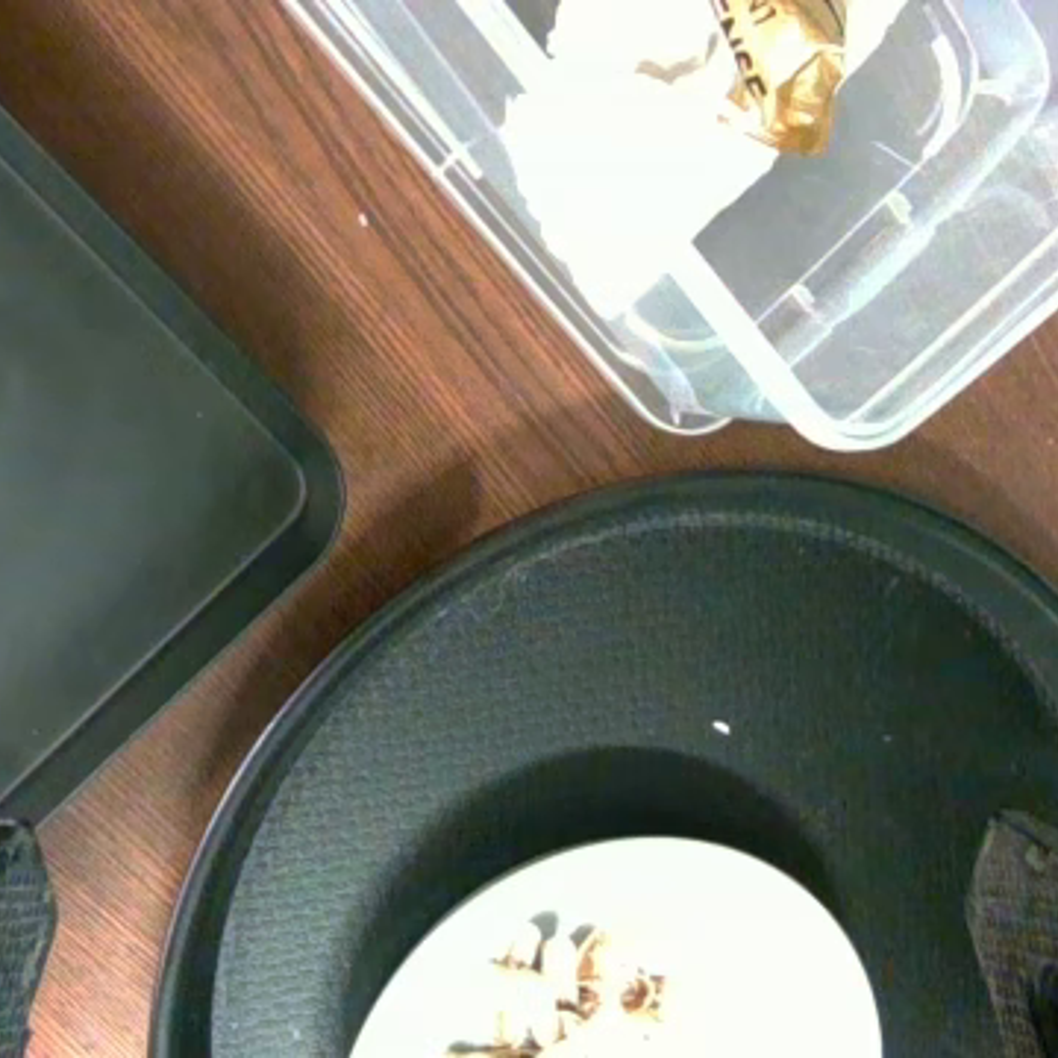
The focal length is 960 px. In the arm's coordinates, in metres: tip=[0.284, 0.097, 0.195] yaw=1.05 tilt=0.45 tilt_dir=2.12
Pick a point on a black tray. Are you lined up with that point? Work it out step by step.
Black tray: pixel (736, 659)
Where the gripper would land: (363, 597)
Offset right in the picture ≈ 0.124 m
Offset up in the picture ≈ -0.023 m
Picture right, in the arm's axes = (cos(yaw), sin(yaw)) = (cos(1.05), sin(1.05)) = (0.498, 0.867)
Picture up, in the arm's axes = (-sin(yaw), cos(yaw)) = (-0.867, 0.498)
Move = offset right × picture right + offset up × picture up = 0.124 × (0.498, 0.867) + (-0.023) × (-0.867, 0.498) = (0.082, 0.096) m
Goal = tip + move = (0.284, 0.097) + (0.082, 0.096) = (0.366, 0.193) m
Length of the move = √(0.082² + 0.096²) = 0.126 m
Lined up (within 0.02 m)? 0.126 ≥ 0.02, so no
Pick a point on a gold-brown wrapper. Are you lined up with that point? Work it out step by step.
Gold-brown wrapper: pixel (789, 116)
Where the gripper would land: (363, 597)
Offset right in the picture ≈ 0.117 m
Offset up in the picture ≈ 0.142 m
Picture right, in the arm's axes = (cos(yaw), sin(yaw)) = (cos(1.05), sin(1.05)) = (0.498, 0.867)
Picture up, in the arm's axes = (-sin(yaw), cos(yaw)) = (-0.867, 0.498)
Move = offset right × picture right + offset up × picture up = 0.117 × (0.498, 0.867) + 0.142 × (-0.867, 0.498) = (-0.065, 0.172) m
Goal = tip + move = (0.284, 0.097) + (-0.065, 0.172) = (0.219, 0.269) m
Length of the move = √((-0.065)² + 0.172²) = 0.184 m
Lined up (within 0.02 m)? 0.184 ≥ 0.02, so no
